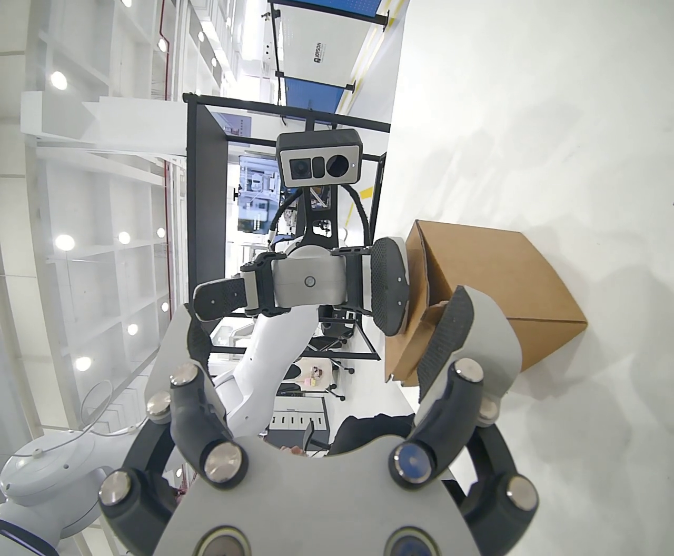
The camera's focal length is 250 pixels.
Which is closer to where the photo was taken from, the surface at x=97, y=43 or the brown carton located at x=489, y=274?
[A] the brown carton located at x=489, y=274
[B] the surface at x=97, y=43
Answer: [A]
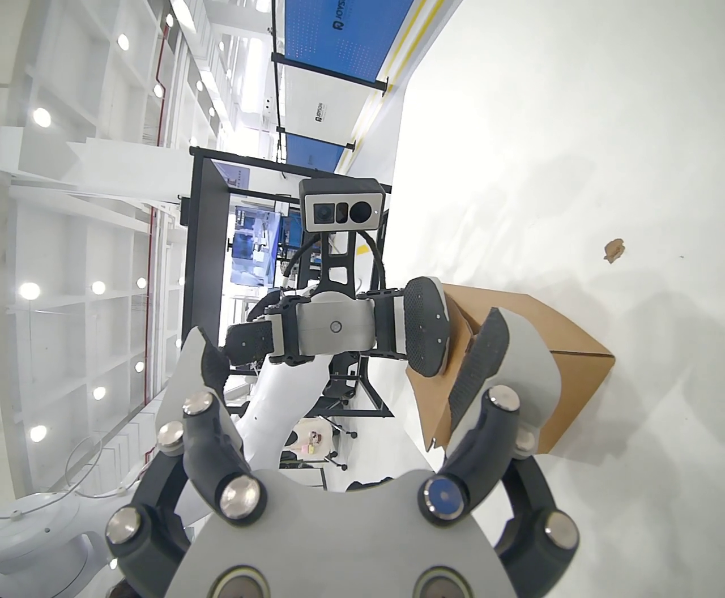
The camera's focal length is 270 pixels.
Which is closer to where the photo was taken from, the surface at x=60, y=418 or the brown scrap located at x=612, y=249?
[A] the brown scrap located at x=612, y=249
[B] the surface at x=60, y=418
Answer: [A]
